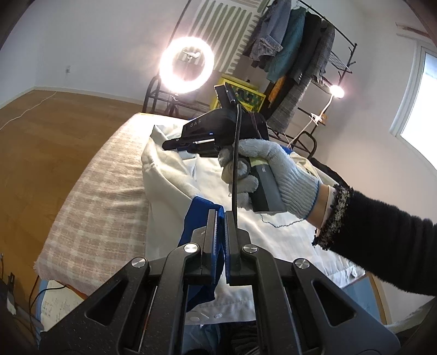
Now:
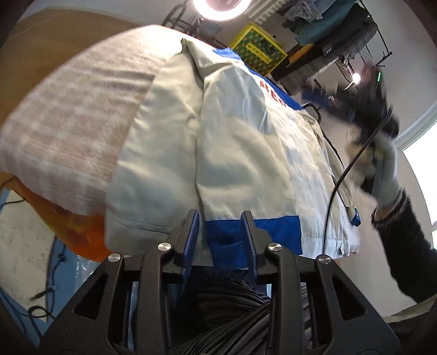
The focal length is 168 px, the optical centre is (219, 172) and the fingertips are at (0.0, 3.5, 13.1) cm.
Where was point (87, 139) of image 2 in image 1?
[119, 261]
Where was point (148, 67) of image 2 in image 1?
[142, 180]
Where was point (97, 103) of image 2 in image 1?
[114, 229]
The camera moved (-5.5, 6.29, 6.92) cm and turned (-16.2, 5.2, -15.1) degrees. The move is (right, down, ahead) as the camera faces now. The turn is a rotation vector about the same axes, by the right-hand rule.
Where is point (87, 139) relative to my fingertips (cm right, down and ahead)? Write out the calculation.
Same point in image 1: (119, 261)
Lens distortion: too large to triangulate
Depth ≈ 12.6 cm
Right of the camera ≈ -13.0 cm
Down from the camera ≈ -3.3 cm
From the fingertips = (right, down, depth) − fingertips = (-13.0, -3.3, 12.6) − (0.0, 3.5, 13.1) = (-13.0, -6.8, -0.5) cm
Would the fingertips close on that exact spot? no
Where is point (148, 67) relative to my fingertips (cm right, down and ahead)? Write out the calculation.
Same point in image 1: (142, 180)
Lens distortion: too large to triangulate
Depth ≈ 22.6 cm
Right of the camera ≈ -12.1 cm
Down from the camera ≈ -18.0 cm
From the fingertips = (right, down, depth) − fingertips = (-12.1, -18.0, 22.6) − (0.0, 3.5, 13.1) = (-12.1, -21.5, 9.5) cm
Would the fingertips close on that exact spot? no
